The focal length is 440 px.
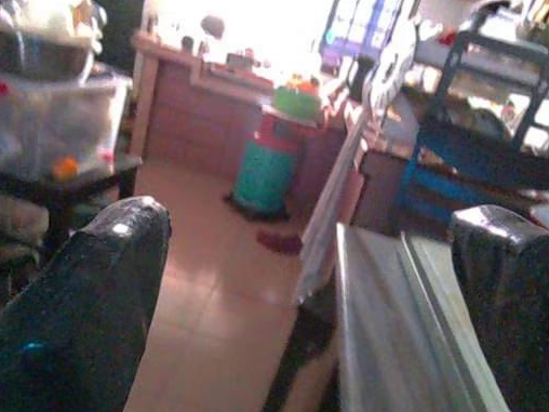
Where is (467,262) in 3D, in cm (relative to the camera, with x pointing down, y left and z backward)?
(1.2, -4.2, -9.4)

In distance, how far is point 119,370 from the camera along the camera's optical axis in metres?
0.074

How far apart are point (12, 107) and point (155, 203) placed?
1104 mm

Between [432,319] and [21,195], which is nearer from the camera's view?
[432,319]

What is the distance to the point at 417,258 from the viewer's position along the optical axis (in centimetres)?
44.5

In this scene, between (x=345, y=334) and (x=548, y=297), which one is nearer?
(x=548, y=297)

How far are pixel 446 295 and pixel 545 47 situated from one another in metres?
1.089

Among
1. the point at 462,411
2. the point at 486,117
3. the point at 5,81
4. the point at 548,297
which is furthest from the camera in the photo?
the point at 486,117

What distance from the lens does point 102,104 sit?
4.036 feet

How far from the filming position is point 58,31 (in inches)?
40.39

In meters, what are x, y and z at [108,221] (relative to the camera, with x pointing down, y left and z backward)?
(0.003, 0.030, -0.080)

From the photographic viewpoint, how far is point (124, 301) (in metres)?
0.074

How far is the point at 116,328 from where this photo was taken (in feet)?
0.235

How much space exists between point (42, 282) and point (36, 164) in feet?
3.760

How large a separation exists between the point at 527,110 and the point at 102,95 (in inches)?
44.11

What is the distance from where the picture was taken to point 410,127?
46.48 inches

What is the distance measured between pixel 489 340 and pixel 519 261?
0.79 inches

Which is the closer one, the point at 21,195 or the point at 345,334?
the point at 345,334

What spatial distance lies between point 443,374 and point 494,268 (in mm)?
245

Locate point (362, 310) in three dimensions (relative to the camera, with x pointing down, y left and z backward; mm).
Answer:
(86, -72, -360)

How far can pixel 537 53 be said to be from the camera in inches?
42.03

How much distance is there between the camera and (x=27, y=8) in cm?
103.7

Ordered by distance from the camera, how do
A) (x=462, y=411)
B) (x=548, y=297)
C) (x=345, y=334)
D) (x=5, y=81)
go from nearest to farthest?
(x=548, y=297), (x=462, y=411), (x=345, y=334), (x=5, y=81)
